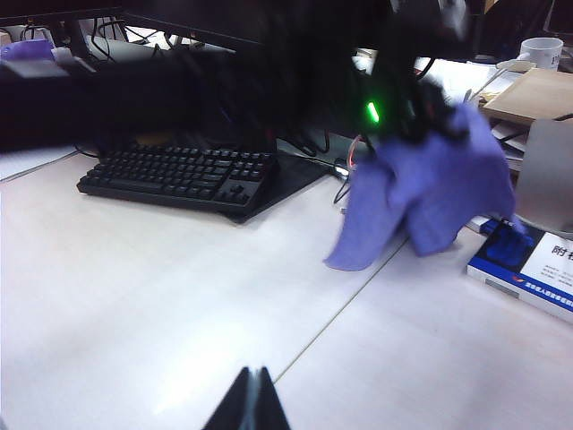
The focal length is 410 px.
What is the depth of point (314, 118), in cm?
32.7
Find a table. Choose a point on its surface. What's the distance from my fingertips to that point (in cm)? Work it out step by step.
Where the fingertips would meet: pixel (253, 372), depth ≈ 9.6 cm
Table: pixel (135, 296), depth ≈ 54.8 cm
Ahead = object depth - fingertip depth = 54.8 - 9.6 = 45.2 cm
Right of the fingertips ≈ -20.0 cm
Down from the fingertips ≈ 7.4 cm
Distance = sqrt(ahead^2 + right^2 + down^2) = sqrt(45.2^2 + (-20.0)^2 + 7.4^2) = 50.0 cm
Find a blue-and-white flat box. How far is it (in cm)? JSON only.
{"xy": [528, 270], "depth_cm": 48.0}
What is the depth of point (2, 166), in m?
0.893
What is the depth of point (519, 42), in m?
1.615
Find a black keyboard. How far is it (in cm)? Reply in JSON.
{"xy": [180, 175], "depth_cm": 71.4}
